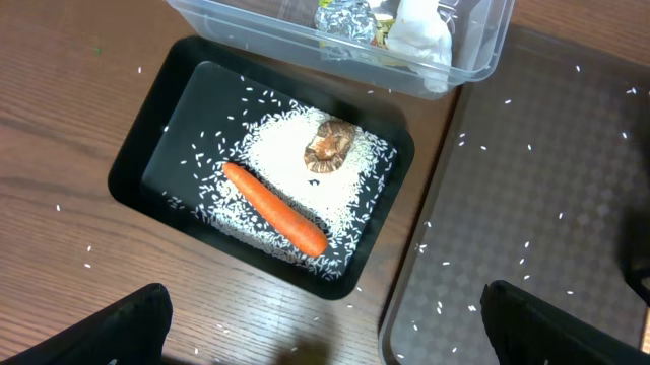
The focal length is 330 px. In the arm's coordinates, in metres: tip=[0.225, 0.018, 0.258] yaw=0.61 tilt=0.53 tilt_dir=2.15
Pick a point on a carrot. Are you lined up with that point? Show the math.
Carrot: pixel (289, 223)
Where the gripper would land: (322, 233)
Error right in the picture: about -0.033 m
Error up in the picture: about 0.011 m
Picture right, in the arm's axes = (cos(yaw), sin(yaw)) = (cos(0.61), sin(0.61)) = (0.820, 0.573)
Picture up, in the arm's axes = (-sin(yaw), cos(yaw)) = (-0.573, 0.820)
Move = error right * picture right + error up * picture up = -0.033 * (0.820, 0.573) + 0.011 * (-0.573, 0.820) = (-0.033, -0.010) m
New position = tip + move = (0.225, 0.018) + (-0.033, -0.010) = (0.192, 0.008) m
Length of the move = sqrt((-0.033)^2 + (-0.010)^2) = 0.034 m
Lined up (within 0.02 m)? 0.034 >= 0.02, so no
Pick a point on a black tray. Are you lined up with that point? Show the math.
Black tray: pixel (195, 51)
Where the gripper would land: (322, 233)
Error right in the picture: about -0.142 m
Error up in the picture: about 0.198 m
Picture right, in the arm's axes = (cos(yaw), sin(yaw)) = (cos(0.61), sin(0.61)) = (0.820, 0.573)
Picture up, in the arm's axes = (-sin(yaw), cos(yaw)) = (-0.573, 0.820)
Move = error right * picture right + error up * picture up = -0.142 * (0.820, 0.573) + 0.198 * (-0.573, 0.820) = (-0.230, 0.081) m
New position = tip + move = (0.225, 0.018) + (-0.230, 0.081) = (-0.005, 0.099) m
Length of the move = sqrt((-0.230)^2 + 0.081^2) = 0.244 m
Lined up (within 0.02 m)? 0.244 >= 0.02, so no
